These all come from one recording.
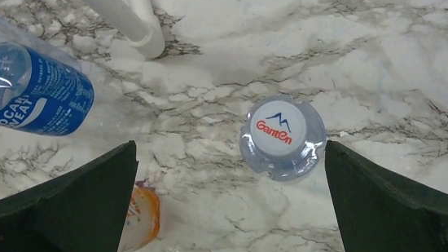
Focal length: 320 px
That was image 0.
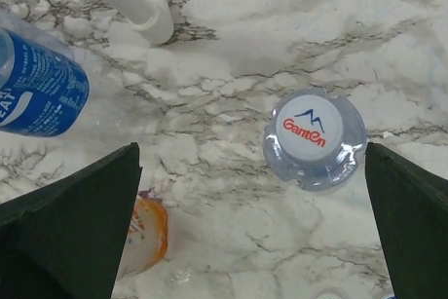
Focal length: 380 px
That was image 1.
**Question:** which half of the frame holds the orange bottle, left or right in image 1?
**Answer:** left

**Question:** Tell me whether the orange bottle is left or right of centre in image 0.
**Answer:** left

